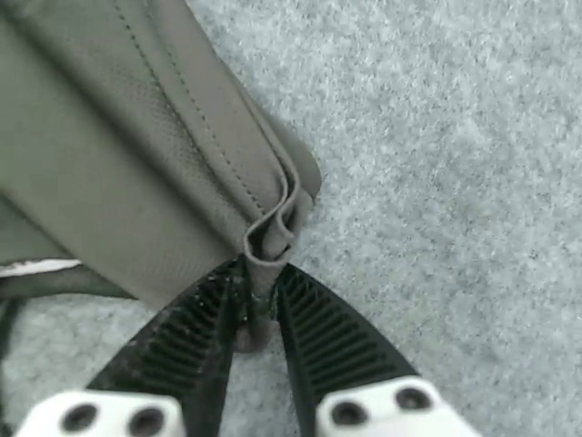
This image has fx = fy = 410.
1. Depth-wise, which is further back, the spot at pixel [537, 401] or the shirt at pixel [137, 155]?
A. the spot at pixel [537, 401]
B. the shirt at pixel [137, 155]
A
